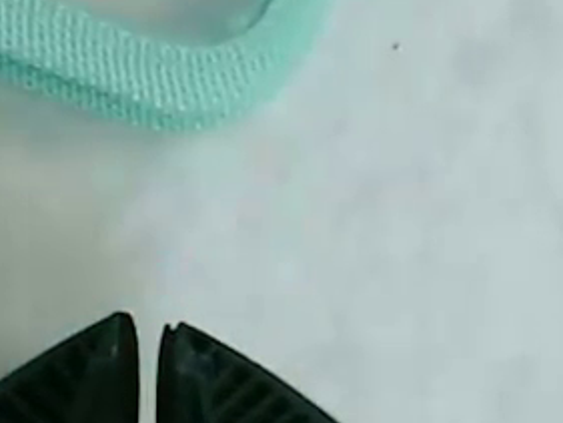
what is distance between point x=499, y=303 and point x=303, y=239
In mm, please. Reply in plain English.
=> The real-world distance between point x=499, y=303 and point x=303, y=239 is approximately 45 mm.
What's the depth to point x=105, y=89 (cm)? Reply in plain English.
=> From the lens, point x=105, y=89 is about 15.7 cm away.
